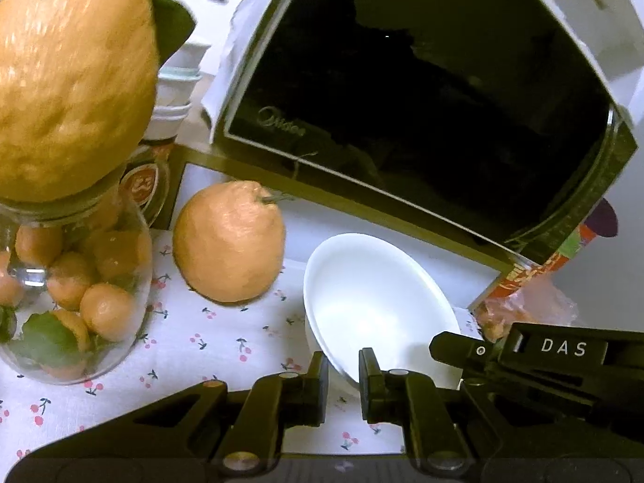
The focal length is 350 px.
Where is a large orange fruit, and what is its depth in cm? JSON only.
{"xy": [229, 242], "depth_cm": 23.3}
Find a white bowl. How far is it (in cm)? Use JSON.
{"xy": [374, 298], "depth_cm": 22.6}
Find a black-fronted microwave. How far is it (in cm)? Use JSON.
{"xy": [421, 83], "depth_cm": 22.9}
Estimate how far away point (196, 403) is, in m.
0.080
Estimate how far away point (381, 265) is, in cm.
22.4
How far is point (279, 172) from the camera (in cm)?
31.9
